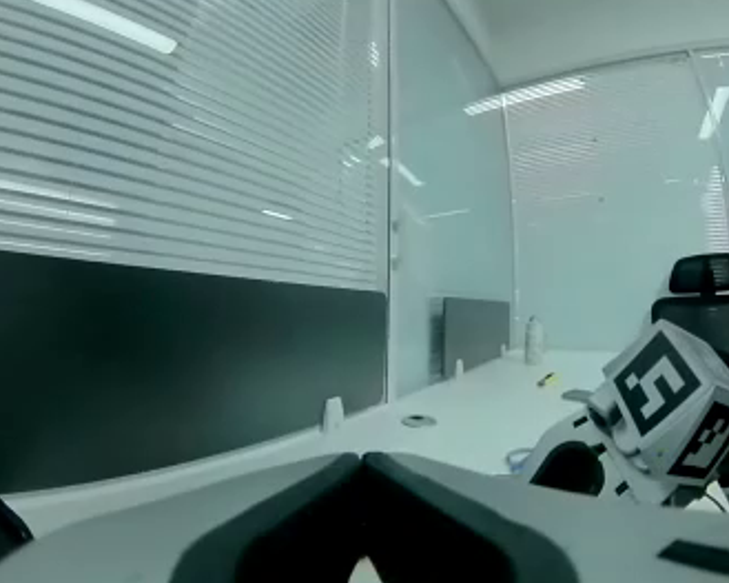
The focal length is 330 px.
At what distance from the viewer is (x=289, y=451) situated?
452mm

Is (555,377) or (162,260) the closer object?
(162,260)

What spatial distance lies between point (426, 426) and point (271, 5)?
83.7 cm

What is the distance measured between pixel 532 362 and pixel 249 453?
110.6 centimetres

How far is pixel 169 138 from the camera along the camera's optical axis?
1.236 ft

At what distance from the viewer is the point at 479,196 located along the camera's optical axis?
1293 mm

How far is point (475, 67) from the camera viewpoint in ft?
4.694

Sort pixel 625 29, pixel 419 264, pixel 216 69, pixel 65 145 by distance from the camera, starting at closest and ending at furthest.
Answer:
1. pixel 65 145
2. pixel 216 69
3. pixel 419 264
4. pixel 625 29

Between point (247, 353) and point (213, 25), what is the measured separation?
0.507 metres

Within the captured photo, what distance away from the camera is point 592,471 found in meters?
0.212

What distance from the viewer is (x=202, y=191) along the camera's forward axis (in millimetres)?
420

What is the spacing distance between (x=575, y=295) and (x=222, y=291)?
170.5 centimetres

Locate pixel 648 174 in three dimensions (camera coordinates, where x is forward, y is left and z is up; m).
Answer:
(1.327, -1.430, 0.581)

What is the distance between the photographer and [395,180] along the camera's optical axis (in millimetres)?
794

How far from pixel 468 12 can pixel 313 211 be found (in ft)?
5.578

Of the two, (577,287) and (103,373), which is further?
(577,287)

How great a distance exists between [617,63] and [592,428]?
2.186 m

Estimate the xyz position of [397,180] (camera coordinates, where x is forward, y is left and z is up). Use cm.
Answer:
(80.5, -8.3, 27.7)

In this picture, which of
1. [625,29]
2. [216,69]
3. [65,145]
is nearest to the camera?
[65,145]

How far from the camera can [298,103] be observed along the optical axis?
1.815ft

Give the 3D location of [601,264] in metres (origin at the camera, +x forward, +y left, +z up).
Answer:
(1.477, -1.196, 0.127)

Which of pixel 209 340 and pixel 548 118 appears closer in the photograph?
pixel 209 340

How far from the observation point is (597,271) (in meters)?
1.491
